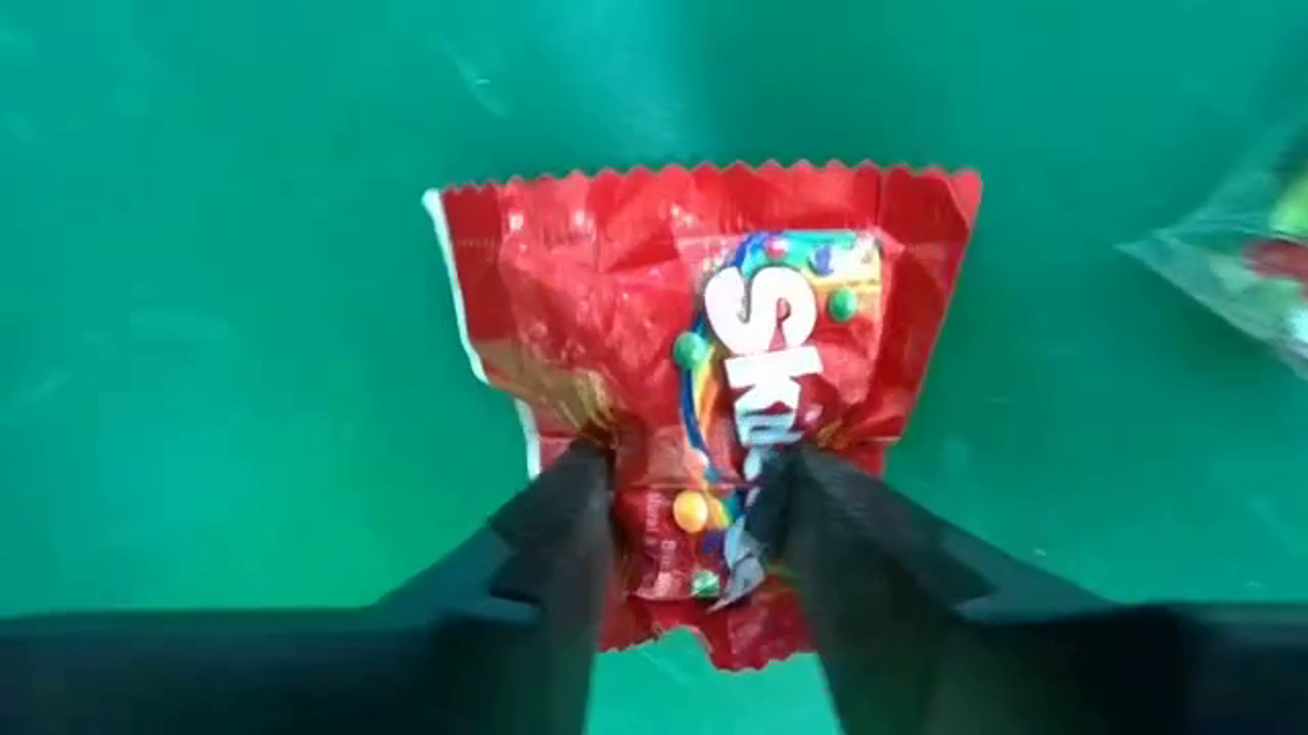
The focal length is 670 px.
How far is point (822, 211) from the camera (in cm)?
9.3
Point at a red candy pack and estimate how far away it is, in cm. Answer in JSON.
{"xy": [702, 305], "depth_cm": 9.5}
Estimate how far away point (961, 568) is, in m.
0.07
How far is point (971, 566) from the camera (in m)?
0.07
